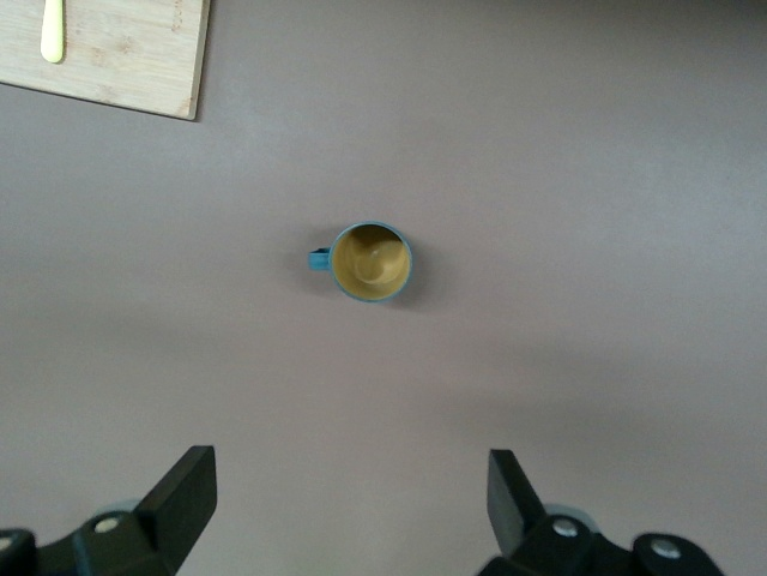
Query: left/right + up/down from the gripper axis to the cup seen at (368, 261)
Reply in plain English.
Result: To line the gripper up with the cup seen at (368, 261) in its own frame, it should move 0.3 inches to the left and 1.9 inches up.
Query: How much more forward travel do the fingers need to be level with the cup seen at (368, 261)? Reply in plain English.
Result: The forward distance from the fingertips along the gripper's axis to the cup seen at (368, 261) is 15.9 inches.
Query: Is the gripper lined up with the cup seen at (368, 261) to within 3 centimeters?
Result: nope
